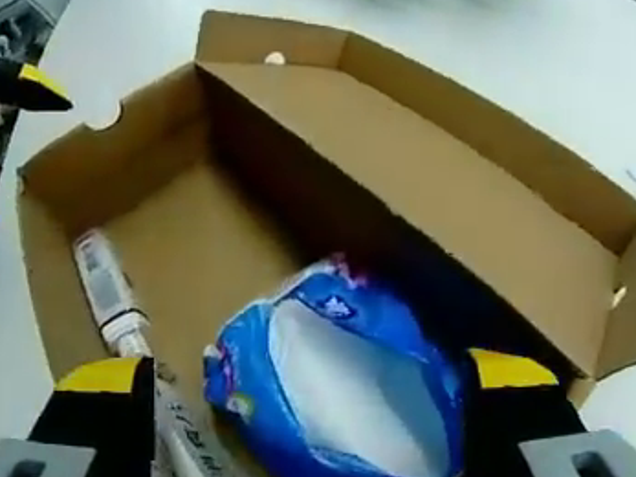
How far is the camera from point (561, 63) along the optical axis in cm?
35.9

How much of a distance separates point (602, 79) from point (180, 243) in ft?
1.561

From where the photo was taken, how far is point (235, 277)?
239 millimetres

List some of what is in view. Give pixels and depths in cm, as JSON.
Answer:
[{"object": "soft blue-and-white plastic pack", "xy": [339, 388], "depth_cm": 14.7}, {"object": "open cardboard shoe box", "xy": [449, 186], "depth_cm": 19.0}, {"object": "white spray bottle", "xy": [107, 287], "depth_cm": 20.9}]

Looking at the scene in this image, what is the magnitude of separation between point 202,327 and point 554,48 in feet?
1.621

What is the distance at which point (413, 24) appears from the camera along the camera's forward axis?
0.426 m

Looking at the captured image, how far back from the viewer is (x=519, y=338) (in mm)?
125

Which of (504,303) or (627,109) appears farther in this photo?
(627,109)

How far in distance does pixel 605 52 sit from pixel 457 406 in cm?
51.8

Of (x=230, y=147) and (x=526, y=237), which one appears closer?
(x=526, y=237)

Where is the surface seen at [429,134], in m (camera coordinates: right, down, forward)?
(0.079, -0.071, 0.255)

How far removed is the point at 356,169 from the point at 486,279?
2.97 inches

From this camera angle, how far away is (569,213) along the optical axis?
0.222m

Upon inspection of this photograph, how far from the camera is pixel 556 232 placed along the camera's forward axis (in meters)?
0.192

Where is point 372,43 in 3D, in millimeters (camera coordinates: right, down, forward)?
(49, -167, 301)

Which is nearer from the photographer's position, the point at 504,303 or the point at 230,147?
the point at 504,303

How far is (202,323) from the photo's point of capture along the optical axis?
8.74 inches

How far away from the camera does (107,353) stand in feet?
0.615
